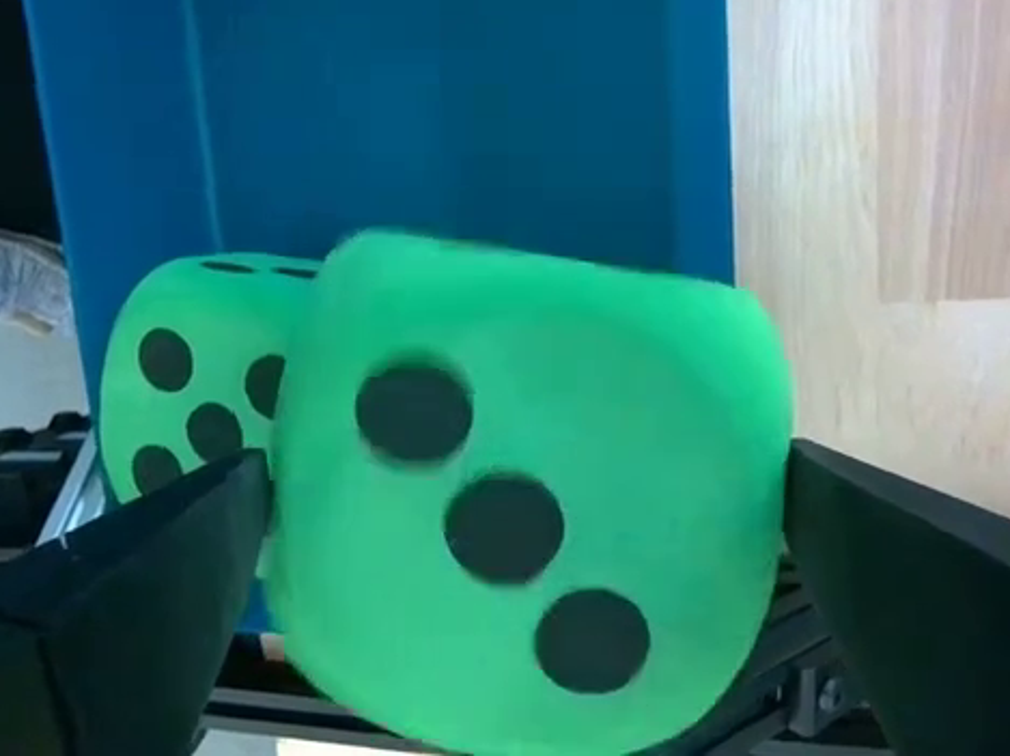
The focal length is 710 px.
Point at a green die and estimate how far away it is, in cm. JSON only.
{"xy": [541, 522], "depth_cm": 9.7}
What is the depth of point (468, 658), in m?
0.100
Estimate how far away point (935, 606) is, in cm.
7.6
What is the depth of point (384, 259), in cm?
10.5
